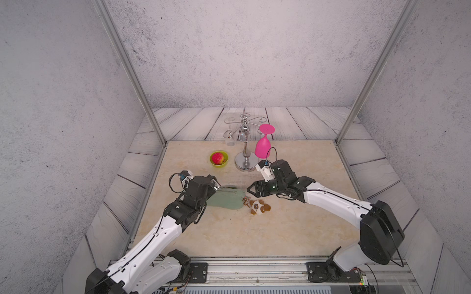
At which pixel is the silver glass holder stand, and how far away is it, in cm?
(246, 161), 111.3 cm
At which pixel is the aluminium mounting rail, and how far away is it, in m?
(266, 275), 0.748 m
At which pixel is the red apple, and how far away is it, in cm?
(217, 158), 106.8 cm
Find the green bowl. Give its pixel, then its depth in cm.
(225, 156), 109.9 cm
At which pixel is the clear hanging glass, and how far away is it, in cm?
(230, 139), 106.3 cm
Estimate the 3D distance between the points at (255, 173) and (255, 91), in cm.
45.7
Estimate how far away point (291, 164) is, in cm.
111.6
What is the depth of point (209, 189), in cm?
61.8
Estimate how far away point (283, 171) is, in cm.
65.1
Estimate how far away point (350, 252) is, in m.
0.558
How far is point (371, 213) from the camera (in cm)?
47.3
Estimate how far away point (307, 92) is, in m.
1.009
